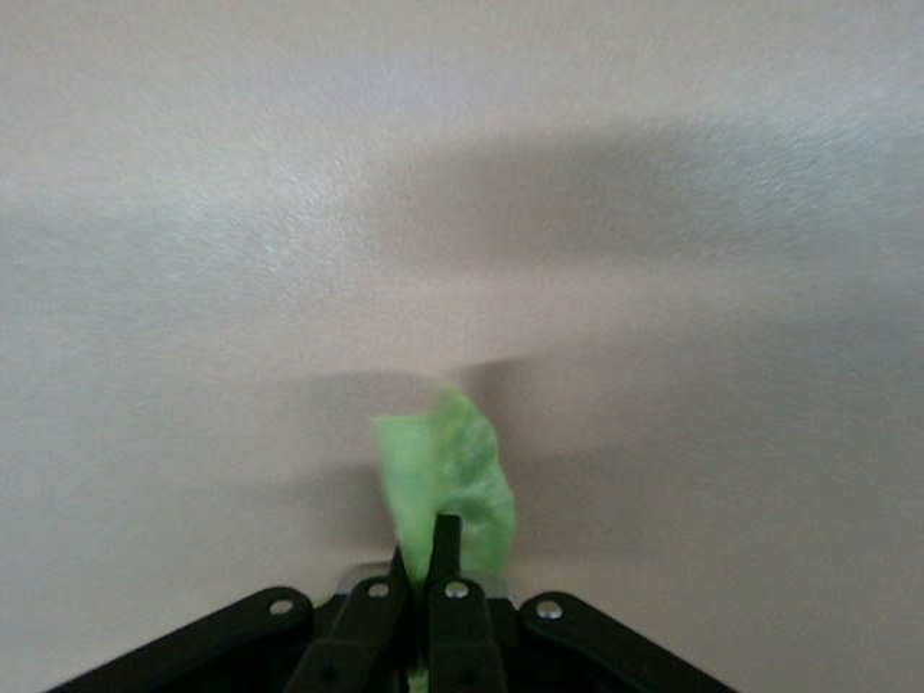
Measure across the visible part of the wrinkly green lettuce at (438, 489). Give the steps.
Real size ≈ 3.2 cm
Edge pixels: (387, 504), (501, 472)
Size in the image = sqrt((501 - 387)^2 + (504 - 472)^2) = 118 px
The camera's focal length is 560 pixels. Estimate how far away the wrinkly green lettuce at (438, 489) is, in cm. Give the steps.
Depth = focal length * real size / size in the image = 560 * 3.2 / 118 = 15.2 cm
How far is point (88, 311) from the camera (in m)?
0.153
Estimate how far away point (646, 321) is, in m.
0.149
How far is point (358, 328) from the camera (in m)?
0.152
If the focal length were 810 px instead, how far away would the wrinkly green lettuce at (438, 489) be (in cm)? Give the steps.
Depth = focal length * real size / size in the image = 810 * 3.2 / 118 = 22.0 cm
